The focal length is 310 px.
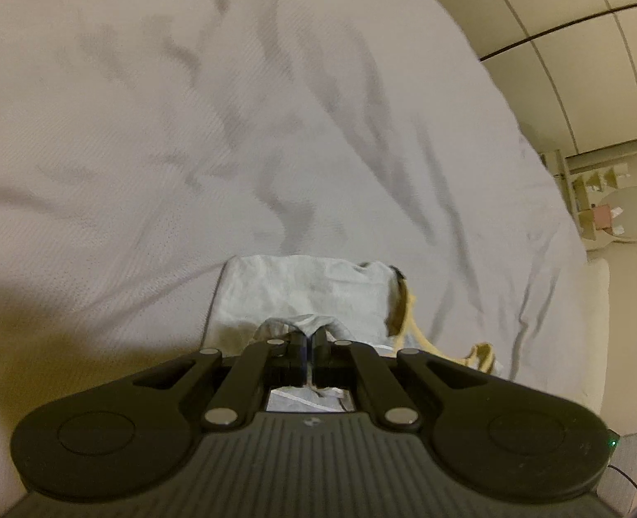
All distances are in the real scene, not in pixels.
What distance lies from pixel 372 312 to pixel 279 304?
8.9 cm

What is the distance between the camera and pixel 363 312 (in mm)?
242

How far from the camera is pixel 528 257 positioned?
0.51 metres

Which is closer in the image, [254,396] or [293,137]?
[254,396]

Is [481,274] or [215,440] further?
[481,274]

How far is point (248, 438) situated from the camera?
0.06m

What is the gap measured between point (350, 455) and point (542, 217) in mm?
783

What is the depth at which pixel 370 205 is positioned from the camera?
268 millimetres

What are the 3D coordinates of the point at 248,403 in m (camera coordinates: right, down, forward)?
(-0.017, 0.036, 0.068)

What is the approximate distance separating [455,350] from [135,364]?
332 millimetres

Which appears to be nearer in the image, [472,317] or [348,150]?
[348,150]

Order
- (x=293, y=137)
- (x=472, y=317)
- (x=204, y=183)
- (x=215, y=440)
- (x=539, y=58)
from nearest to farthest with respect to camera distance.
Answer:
1. (x=215, y=440)
2. (x=204, y=183)
3. (x=293, y=137)
4. (x=472, y=317)
5. (x=539, y=58)

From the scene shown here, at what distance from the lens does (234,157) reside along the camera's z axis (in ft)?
0.61

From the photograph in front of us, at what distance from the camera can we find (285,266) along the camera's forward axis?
0.666 ft

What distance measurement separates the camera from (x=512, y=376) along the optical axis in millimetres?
430

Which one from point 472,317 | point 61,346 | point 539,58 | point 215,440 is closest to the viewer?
point 215,440

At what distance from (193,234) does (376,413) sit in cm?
14.1

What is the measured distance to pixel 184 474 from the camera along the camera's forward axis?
0.04 m

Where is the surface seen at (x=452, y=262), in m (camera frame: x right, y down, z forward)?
(0.161, 0.004, 0.344)

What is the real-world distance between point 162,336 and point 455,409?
140 millimetres

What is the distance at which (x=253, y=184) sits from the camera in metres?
0.20

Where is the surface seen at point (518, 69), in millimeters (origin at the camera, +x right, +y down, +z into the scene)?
(1102, -1039, 1169)

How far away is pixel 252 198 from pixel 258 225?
0.060 ft
